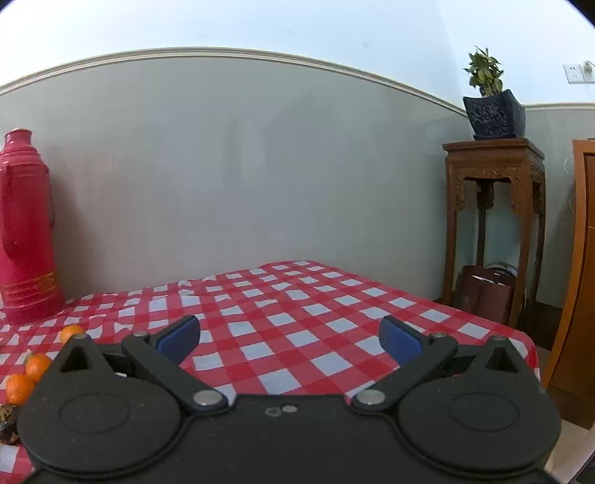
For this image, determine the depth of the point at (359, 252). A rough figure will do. 78cm
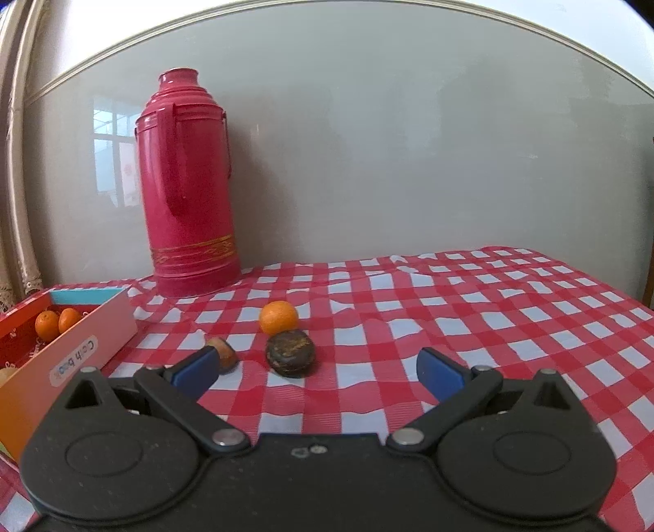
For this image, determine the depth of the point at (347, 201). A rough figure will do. 54cm
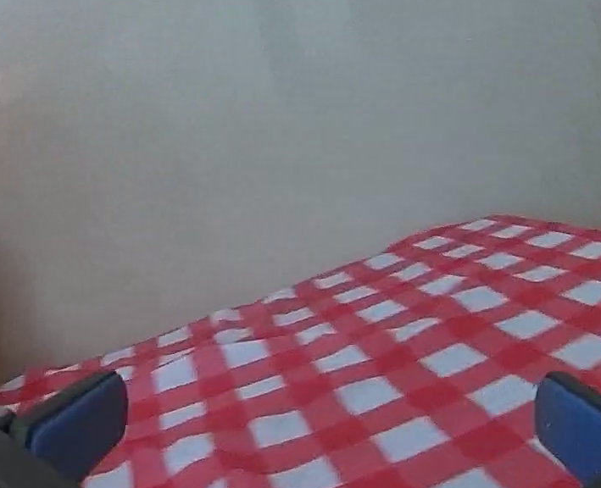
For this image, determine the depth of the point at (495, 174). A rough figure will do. 68cm
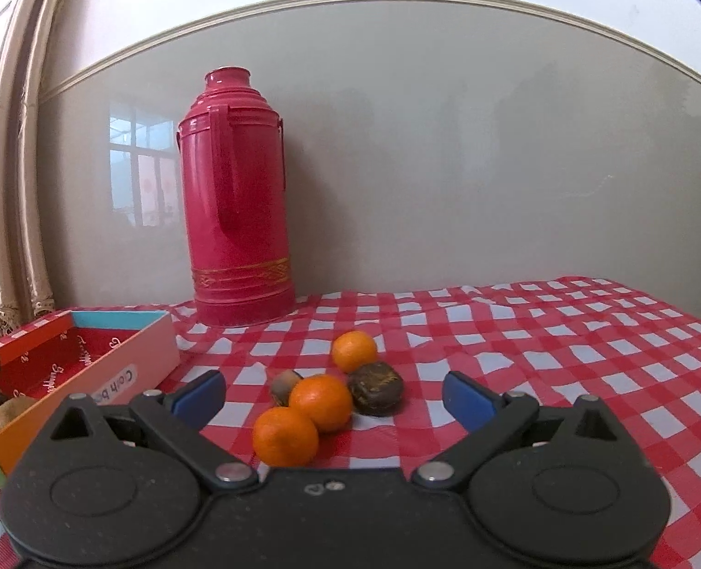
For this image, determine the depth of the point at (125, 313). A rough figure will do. 31cm
